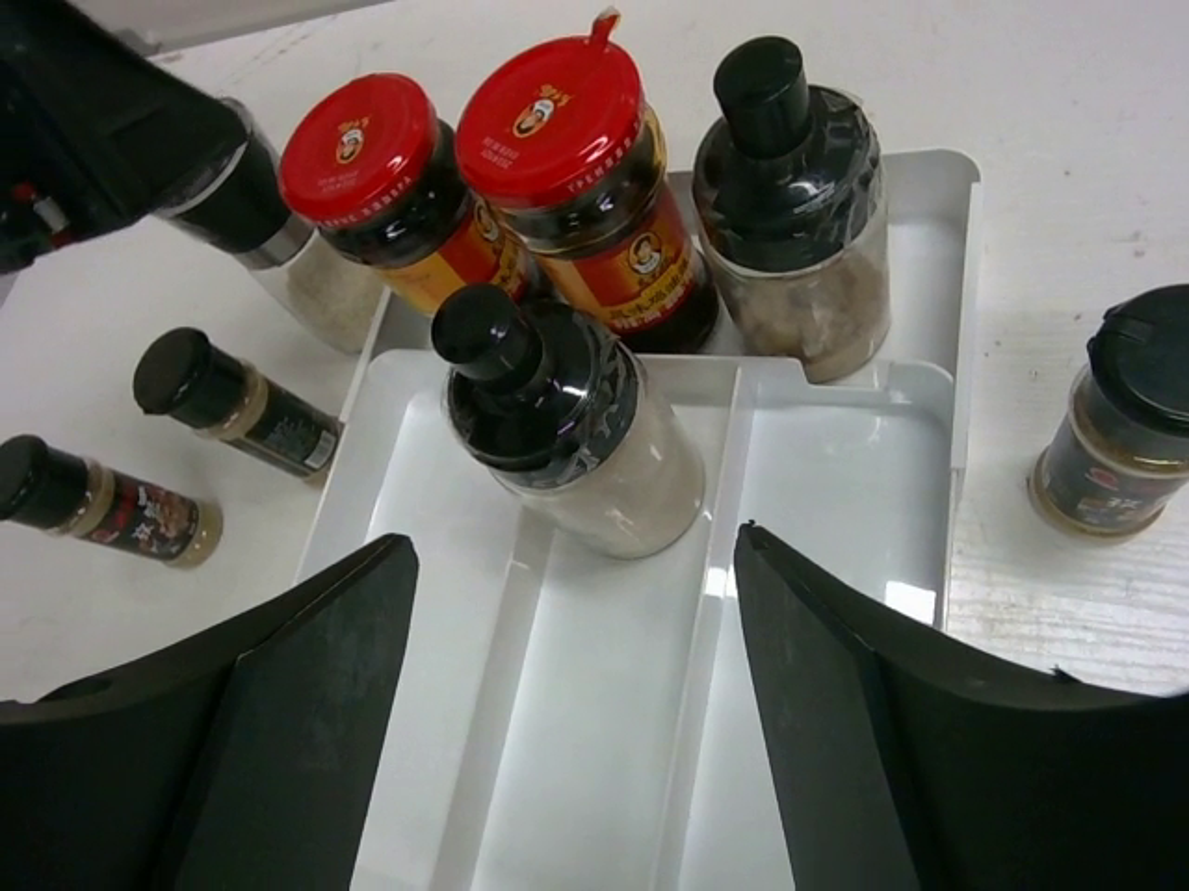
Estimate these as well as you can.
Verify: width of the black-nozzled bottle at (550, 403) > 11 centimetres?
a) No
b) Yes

a

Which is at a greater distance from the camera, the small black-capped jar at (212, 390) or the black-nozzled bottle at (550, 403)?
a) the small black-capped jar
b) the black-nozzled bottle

a

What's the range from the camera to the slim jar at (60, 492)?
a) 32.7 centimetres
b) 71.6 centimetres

a

